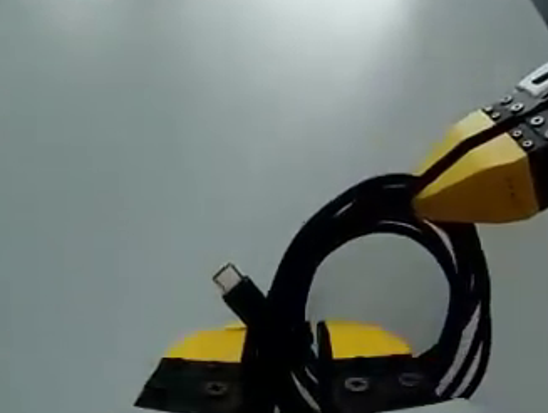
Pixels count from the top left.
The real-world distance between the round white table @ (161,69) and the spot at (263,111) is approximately 8.2 cm.
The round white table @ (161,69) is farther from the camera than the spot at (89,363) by 10.1 cm.
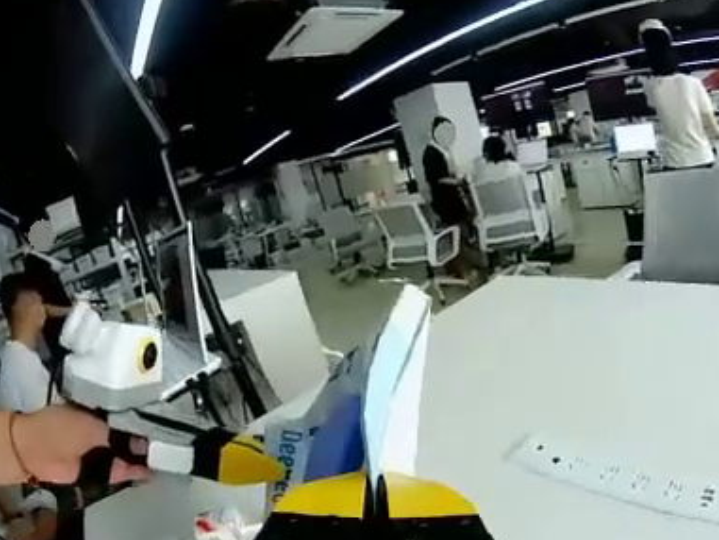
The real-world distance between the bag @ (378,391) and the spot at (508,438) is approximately 43.8 cm.
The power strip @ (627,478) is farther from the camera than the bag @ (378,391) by 20.1 cm.
